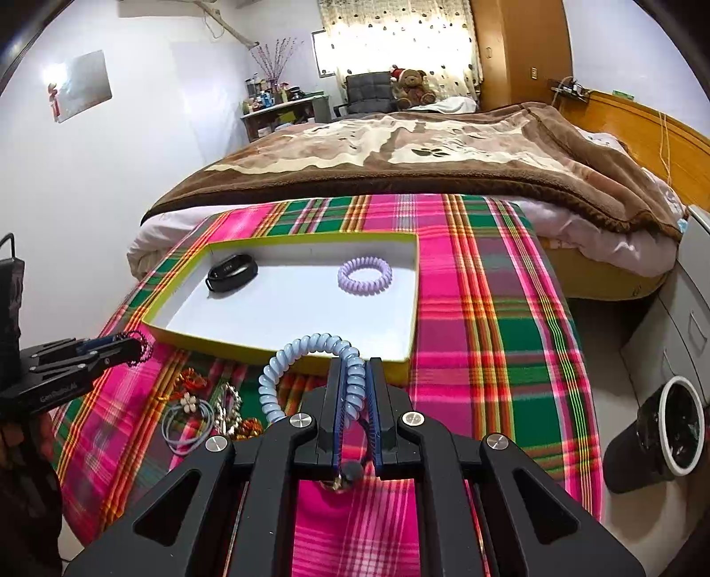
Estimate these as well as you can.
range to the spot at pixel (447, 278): 0.256 meters
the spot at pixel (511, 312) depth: 0.213 meters
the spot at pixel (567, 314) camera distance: 0.198 meters
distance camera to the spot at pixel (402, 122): 1.260 meters
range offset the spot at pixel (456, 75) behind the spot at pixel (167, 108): 0.530 meters
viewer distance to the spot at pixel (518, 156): 0.728 meters
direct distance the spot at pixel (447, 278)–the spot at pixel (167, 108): 2.038 meters
